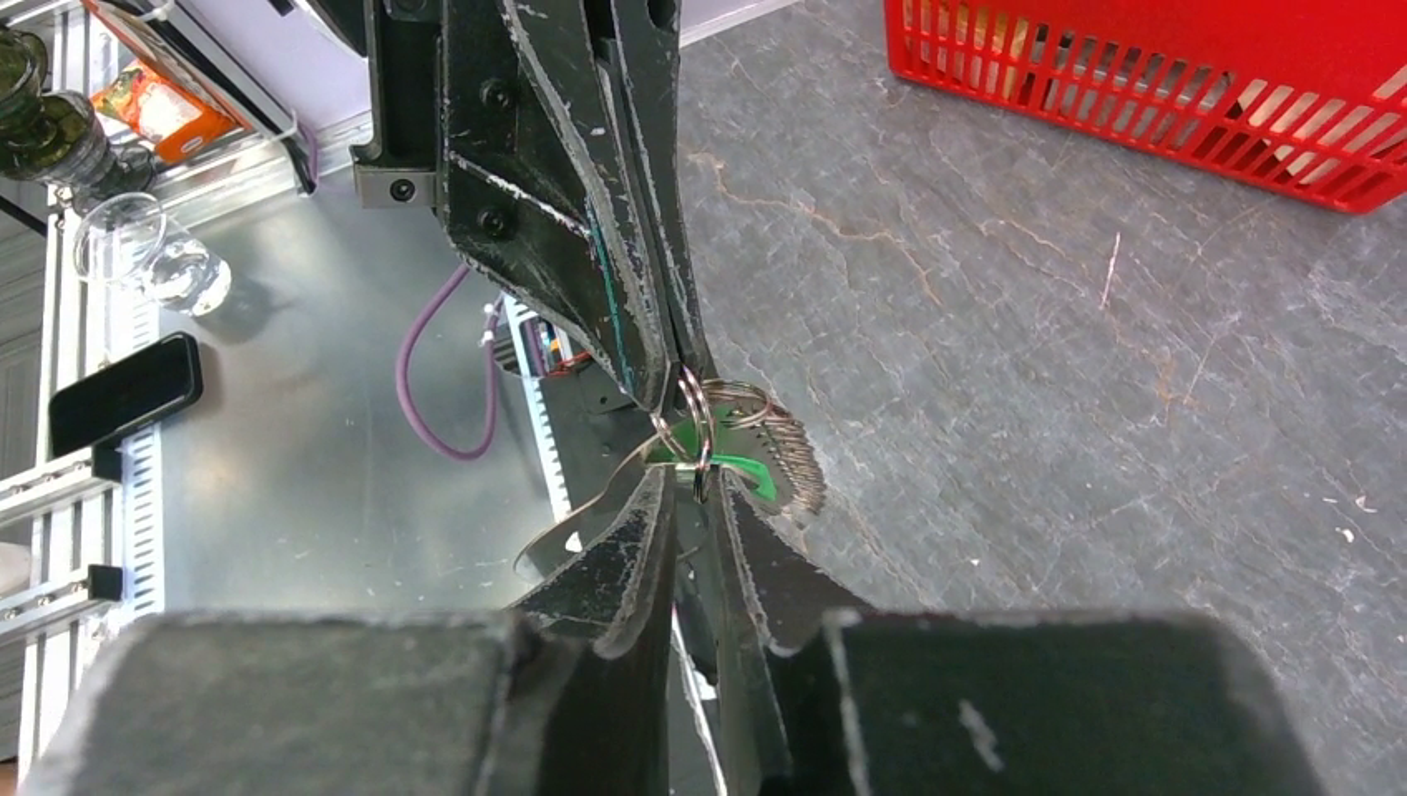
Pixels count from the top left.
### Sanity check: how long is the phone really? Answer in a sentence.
My estimate is 15.3cm.

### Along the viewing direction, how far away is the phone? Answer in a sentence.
It's roughly 64.6cm from the lens.

